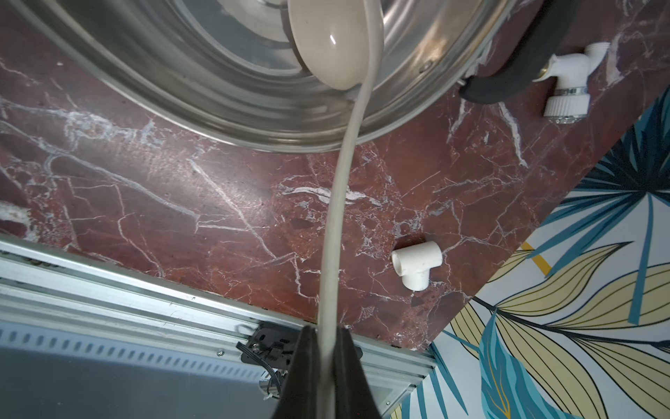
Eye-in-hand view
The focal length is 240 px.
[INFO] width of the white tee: 0.067 m
